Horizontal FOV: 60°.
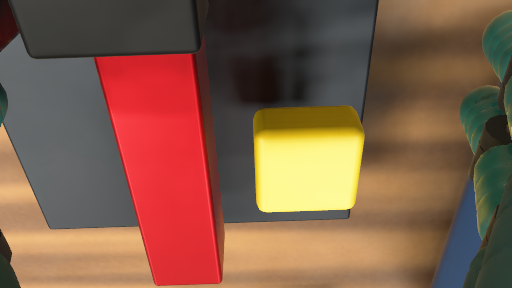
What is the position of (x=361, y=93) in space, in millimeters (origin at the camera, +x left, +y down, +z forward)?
(-45, -22, 189)

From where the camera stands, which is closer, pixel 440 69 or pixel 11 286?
pixel 11 286

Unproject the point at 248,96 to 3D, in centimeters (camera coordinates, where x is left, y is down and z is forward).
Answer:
(0.3, -2.0, 18.9)

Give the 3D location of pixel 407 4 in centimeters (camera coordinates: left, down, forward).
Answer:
(-7.4, -6.8, 21.7)

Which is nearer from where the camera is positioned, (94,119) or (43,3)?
(43,3)

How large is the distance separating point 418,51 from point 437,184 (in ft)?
0.325

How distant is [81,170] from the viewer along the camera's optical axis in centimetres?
21.1

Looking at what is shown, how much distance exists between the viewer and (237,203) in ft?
0.741

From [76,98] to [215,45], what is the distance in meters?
0.064

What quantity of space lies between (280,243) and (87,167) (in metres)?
0.159

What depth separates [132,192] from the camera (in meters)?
0.160

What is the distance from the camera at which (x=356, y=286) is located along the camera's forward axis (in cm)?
35.1

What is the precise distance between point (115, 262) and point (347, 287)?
0.180 m

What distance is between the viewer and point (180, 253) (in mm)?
180

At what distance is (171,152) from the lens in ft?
0.489

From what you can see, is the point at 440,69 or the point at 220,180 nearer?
the point at 220,180

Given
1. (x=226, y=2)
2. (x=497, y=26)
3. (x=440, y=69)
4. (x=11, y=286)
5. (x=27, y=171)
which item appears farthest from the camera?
(x=440, y=69)

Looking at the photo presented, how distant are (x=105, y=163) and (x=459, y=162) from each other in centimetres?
21.0

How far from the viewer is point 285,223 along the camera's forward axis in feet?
1.008

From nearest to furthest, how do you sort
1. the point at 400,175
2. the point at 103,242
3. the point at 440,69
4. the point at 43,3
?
1. the point at 43,3
2. the point at 440,69
3. the point at 400,175
4. the point at 103,242

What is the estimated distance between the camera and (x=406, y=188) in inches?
11.42

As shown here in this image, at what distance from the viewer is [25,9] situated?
94 millimetres
